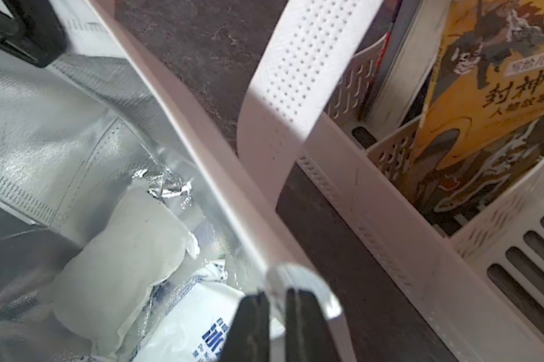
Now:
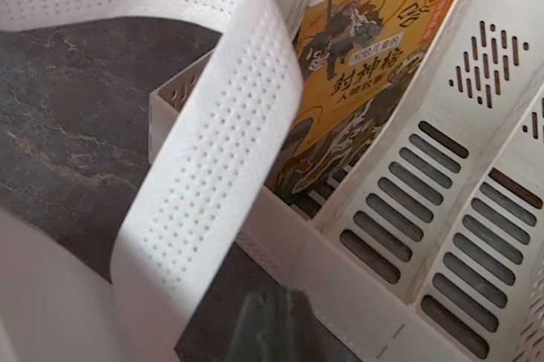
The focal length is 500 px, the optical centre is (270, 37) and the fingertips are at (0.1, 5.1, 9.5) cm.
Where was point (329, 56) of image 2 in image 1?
[479, 60]
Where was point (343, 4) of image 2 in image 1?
[497, 2]
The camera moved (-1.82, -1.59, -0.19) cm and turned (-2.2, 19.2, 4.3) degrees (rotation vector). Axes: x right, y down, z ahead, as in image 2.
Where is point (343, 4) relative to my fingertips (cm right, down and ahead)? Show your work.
In image 1: (497, 2)
Lens distortion: small
With the camera's turn undone = (497, 2) rotated by (2.2, -19.2, -4.3) degrees = (313, -23)
Shift in x = 313 - 343 = -30 px
Pixels from centre = 313 - 270 = 43 px
Depth = (focal length × move right - pixels from centre × move ahead) / shift = (500 × (-1.82) - 43 × (-0.19)) / (-30) = (-910 - (-8.17)) / (-30) = -901.83 / (-30) = 30.1 cm
Right of the camera = (x - centre x) × depth / focal length = (343 - 270) × 30.1 / 500 = 4.4 cm
Down from the camera = (y - centre y) × depth / focal length = (4 - 37) × 30.1 / 500 = -2.0 cm
Offset = (right, down, depth) - fingertips = (4.4, -2.0, 30.1) - (0.1, 5.1, 9.5) = (4.3, -7.1, 20.6) cm
Is that point where the fingertips would close? no
